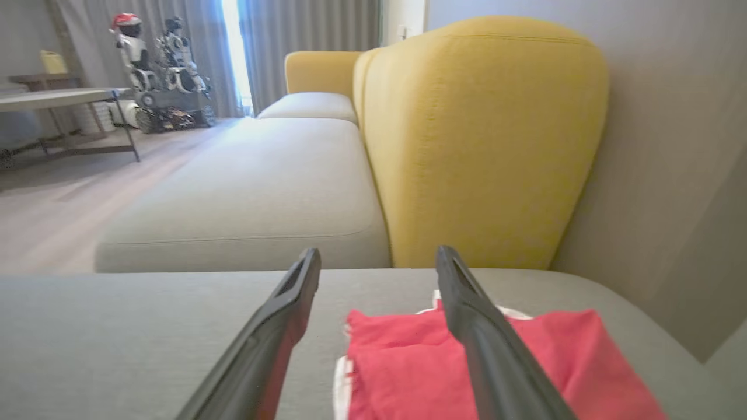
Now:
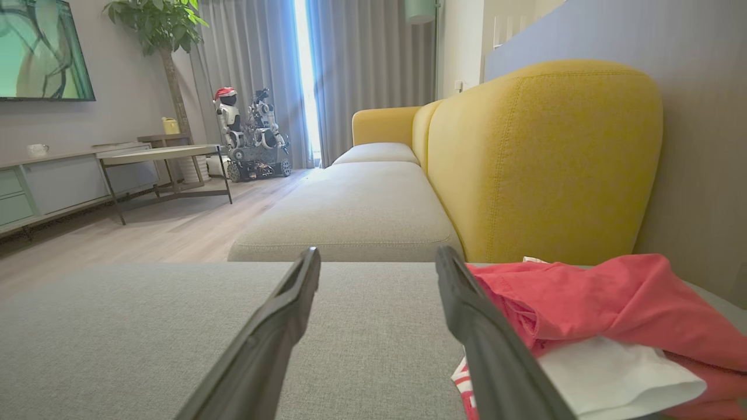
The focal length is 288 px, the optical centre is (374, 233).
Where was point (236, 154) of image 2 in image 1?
[145, 99]
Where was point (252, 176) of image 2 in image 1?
[167, 126]
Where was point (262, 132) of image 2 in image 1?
[177, 72]
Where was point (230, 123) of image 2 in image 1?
[135, 60]
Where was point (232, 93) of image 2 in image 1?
[135, 21]
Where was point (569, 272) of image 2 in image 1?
hidden
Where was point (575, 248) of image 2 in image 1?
[501, 244]
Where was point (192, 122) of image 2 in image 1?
[85, 56]
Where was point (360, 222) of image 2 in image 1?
[266, 209]
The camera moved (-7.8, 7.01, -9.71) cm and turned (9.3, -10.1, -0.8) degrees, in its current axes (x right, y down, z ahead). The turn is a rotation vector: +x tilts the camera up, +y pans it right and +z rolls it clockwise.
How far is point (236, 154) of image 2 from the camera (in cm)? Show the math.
Same point in image 1: (145, 99)
Lens distortion: small
Corrected for the turn = (145, 99) rotated by (-9.3, 10.1, 0.8) degrees = (229, 161)
Disparity in x = 229 − 236 = -7 px, too small to triangulate
Depth by eye ≈ 323.9 cm
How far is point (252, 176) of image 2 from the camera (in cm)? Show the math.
Same point in image 1: (167, 126)
Lens distortion: small
Corrected for the turn = (167, 126) rotated by (-9.3, 10.1, 0.8) degrees = (244, 182)
Disparity in x = 244 − 252 = -8 px, too small to triangulate
Depth by eye ≈ 325.7 cm
